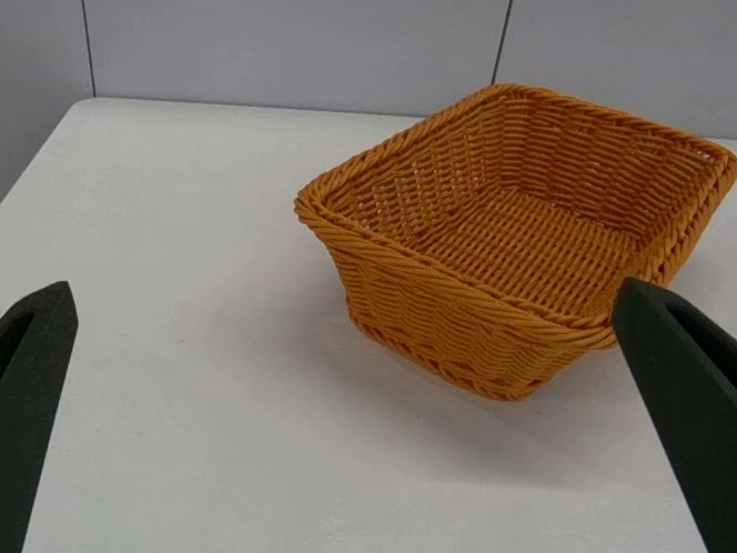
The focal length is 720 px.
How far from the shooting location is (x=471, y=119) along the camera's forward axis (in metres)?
0.527

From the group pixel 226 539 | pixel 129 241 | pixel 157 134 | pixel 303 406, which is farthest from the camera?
pixel 157 134

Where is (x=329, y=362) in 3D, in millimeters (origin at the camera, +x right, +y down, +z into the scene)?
(-23, 48, 398)

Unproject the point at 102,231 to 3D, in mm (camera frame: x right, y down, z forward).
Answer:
(-180, -30, 473)

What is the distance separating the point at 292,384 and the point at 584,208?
29.2cm

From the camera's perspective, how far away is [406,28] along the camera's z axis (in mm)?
602

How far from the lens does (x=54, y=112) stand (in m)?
0.622

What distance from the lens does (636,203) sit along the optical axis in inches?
21.12

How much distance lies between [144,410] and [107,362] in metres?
0.043

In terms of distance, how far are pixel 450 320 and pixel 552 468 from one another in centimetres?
9.0

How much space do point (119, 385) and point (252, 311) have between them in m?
0.095

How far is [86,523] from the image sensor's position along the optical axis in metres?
0.298

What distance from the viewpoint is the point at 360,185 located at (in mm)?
434

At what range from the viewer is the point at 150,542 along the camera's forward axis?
29.6cm

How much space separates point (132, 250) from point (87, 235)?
0.115 feet

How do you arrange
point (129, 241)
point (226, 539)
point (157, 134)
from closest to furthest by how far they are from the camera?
point (226, 539), point (129, 241), point (157, 134)

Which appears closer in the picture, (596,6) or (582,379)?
(582,379)

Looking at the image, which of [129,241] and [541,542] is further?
[129,241]

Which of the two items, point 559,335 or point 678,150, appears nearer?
point 559,335

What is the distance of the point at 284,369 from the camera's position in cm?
39.2

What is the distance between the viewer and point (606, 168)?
54.4cm

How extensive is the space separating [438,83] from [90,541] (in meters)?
0.473

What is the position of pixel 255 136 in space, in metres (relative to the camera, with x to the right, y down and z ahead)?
(-0.097, -0.118, 0.608)
